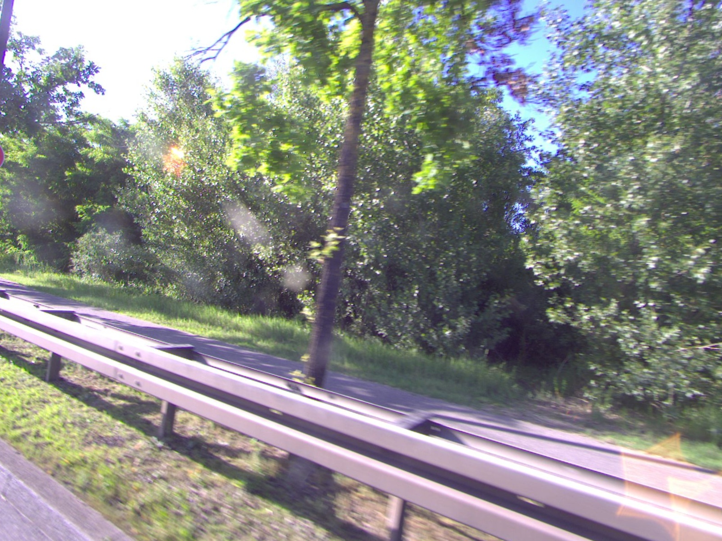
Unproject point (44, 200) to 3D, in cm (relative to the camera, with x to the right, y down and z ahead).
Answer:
(-1732, -368, 2400)

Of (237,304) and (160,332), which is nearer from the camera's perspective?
(160,332)

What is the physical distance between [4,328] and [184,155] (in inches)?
350

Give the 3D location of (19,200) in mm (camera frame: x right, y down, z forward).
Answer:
(-20626, -4079, 26398)

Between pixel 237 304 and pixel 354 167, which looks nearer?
pixel 354 167

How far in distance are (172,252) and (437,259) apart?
30.7ft

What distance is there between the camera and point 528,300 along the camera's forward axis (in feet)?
34.9

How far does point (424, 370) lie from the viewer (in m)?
7.30

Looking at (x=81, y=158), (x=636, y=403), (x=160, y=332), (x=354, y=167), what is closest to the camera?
(x=354, y=167)

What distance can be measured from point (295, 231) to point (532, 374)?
7026 mm

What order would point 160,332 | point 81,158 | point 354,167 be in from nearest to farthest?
point 354,167 < point 160,332 < point 81,158

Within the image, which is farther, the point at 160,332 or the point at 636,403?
the point at 160,332

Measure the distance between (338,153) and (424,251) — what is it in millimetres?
6224

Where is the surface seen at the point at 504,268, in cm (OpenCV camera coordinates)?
(355, -4, 1118)

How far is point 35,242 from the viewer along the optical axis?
1077 inches

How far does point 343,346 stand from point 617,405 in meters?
4.42

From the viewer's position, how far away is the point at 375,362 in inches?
304

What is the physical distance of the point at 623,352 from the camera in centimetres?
666

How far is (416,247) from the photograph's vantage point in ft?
30.7

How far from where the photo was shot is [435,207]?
29.1 feet

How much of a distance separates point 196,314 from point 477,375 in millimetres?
7133

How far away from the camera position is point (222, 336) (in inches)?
355

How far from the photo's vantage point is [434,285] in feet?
28.2
